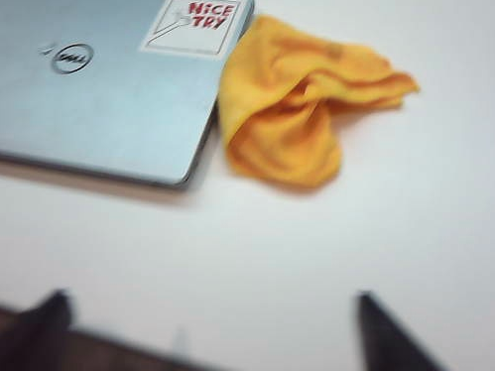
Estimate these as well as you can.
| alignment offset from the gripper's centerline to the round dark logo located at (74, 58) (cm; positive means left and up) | (+18.3, -9.4) |
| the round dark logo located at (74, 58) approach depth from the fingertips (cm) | 36.2 |
